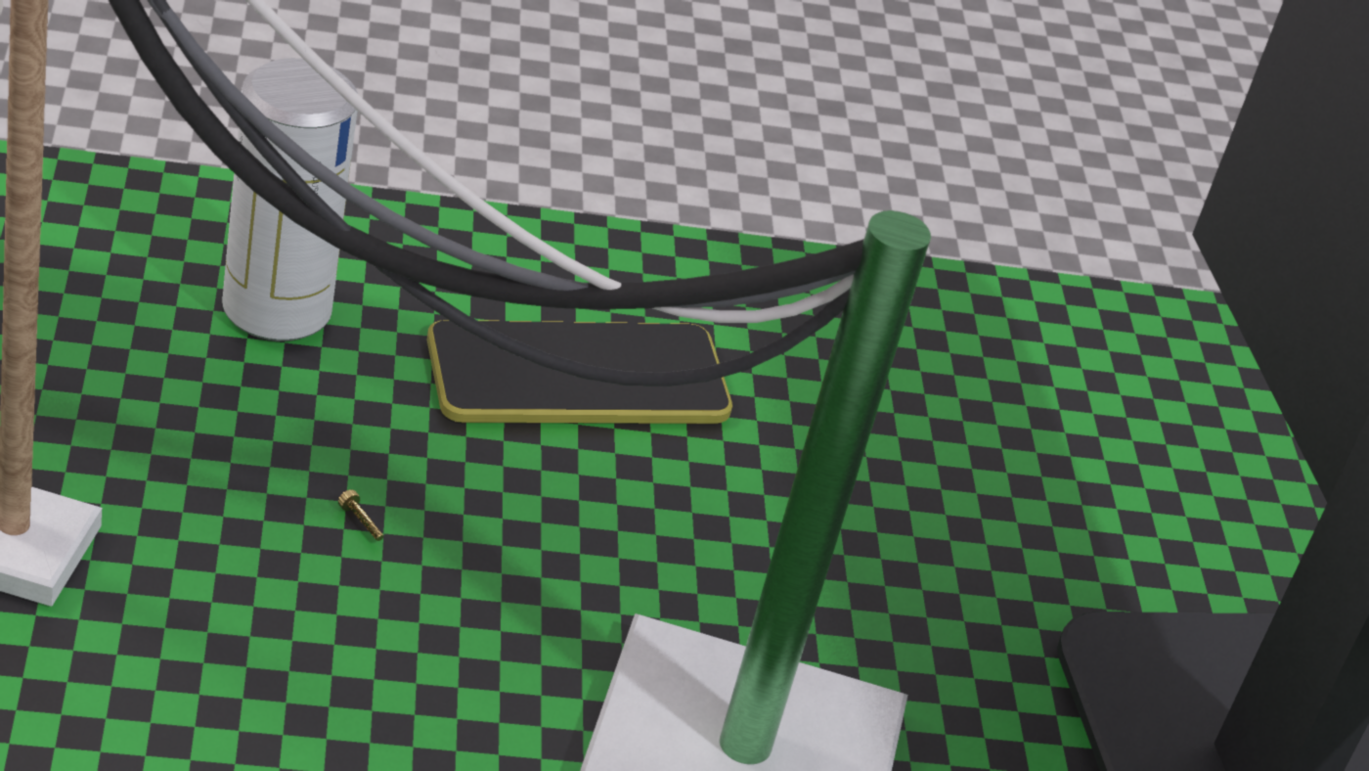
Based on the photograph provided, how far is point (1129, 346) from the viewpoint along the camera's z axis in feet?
4.51

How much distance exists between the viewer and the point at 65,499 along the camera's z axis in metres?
1.12

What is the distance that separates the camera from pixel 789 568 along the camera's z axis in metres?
1.01

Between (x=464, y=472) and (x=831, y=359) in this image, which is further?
(x=464, y=472)

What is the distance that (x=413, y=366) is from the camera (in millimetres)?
1254

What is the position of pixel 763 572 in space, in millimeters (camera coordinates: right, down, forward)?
(36, 86, 1189)

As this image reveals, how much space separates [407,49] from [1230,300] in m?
1.74

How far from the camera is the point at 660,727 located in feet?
3.55

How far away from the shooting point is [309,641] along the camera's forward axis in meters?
1.10

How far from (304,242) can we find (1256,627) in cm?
48.0

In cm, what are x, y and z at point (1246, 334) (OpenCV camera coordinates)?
(25.8, -2.4, 118.5)

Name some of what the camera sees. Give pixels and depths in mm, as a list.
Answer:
- can (264,243): 1207 mm

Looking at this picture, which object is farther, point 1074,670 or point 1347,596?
point 1074,670

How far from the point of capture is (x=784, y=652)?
1.03 meters

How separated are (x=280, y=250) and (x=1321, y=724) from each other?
20.31 inches

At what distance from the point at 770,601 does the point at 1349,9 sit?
359 millimetres

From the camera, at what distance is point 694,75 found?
2.88m
